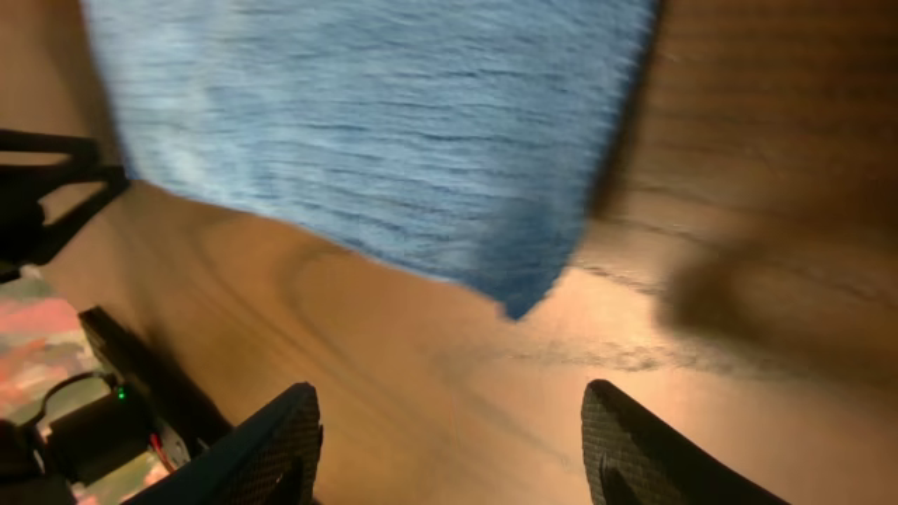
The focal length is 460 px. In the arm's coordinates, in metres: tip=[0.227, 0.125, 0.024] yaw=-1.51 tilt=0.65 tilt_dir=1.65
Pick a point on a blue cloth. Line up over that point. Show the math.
Blue cloth: at (397, 124)
Going straight down, the gripper lands at: (533, 330)
Gap right in the image ≈ -0.044 m
Gap up in the image ≈ 0.051 m
Image right, in the arm's axes = (cos(yaw), sin(yaw)) = (cos(-1.51), sin(-1.51)) = (0.061, -0.998)
Image up, in the arm's axes = (-sin(yaw), cos(yaw)) = (0.998, 0.061)
Move = gap right × image right + gap up × image up = -0.044 × (0.061, -0.998) + 0.051 × (0.998, 0.061) = (0.048, 0.047) m
Goal = tip + move = (0.227, 0.125) + (0.048, 0.047) = (0.275, 0.172) m
Distance to move = √(0.048² + 0.047²) = 0.067 m
Lined up before moving (within 0.02 m)? 0.067 ≥ 0.02, so no
